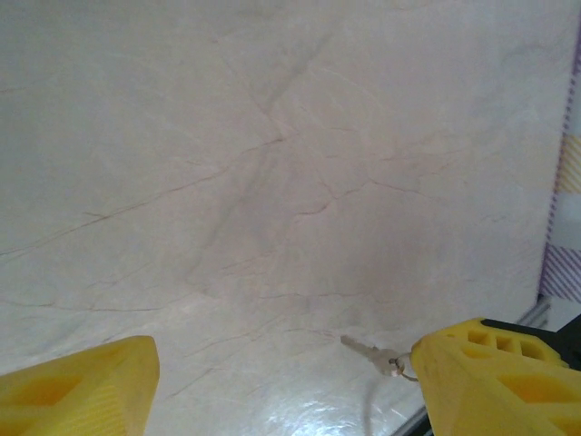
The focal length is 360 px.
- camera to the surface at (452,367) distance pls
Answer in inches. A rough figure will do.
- 3 inches
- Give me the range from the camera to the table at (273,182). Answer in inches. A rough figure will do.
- 8 inches
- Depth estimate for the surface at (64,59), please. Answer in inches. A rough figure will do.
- 5 inches
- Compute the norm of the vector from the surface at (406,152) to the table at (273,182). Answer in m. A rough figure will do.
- 0.12 metres
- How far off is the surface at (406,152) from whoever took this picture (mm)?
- 267 millimetres
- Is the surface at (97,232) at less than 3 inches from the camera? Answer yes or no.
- no
